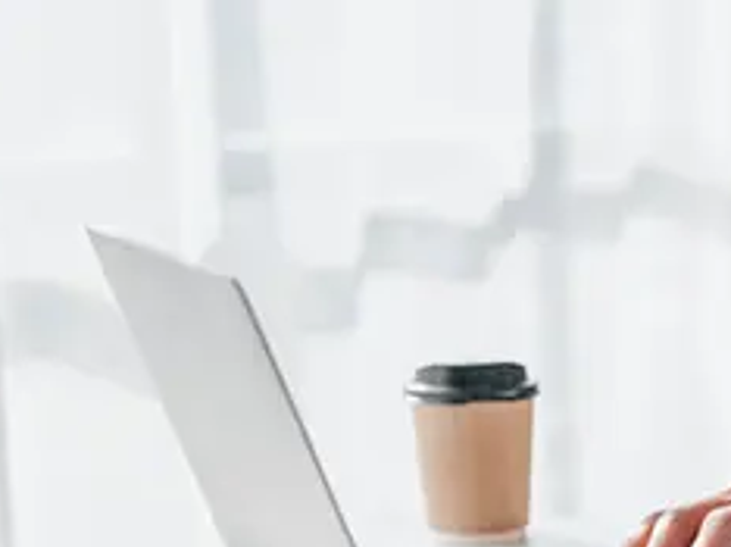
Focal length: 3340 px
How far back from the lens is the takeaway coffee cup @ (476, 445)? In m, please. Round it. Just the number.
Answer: 2.0
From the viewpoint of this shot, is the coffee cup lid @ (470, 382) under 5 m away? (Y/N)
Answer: Y
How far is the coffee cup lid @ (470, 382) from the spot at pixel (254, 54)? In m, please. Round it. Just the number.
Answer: 0.7
